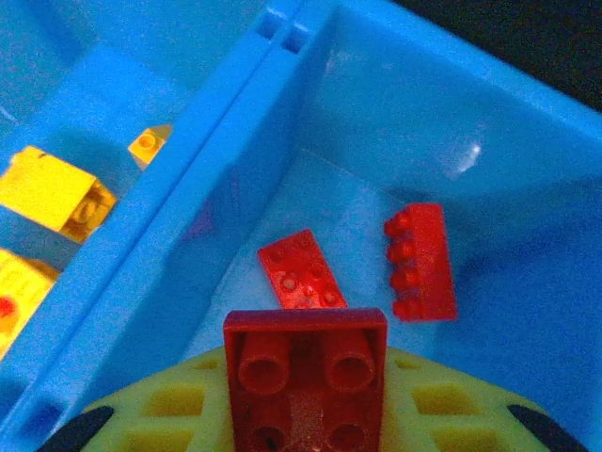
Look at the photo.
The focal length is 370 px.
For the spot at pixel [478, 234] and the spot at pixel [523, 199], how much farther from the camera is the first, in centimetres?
roughly 3.8 cm

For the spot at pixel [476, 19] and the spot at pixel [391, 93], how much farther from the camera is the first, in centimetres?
roughly 9.5 cm

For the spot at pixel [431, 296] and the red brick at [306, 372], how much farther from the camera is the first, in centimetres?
roughly 11.9 cm

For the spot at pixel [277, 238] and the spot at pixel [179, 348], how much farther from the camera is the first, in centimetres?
roughly 3.7 cm

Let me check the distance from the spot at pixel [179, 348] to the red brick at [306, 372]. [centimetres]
roughly 12.5 cm

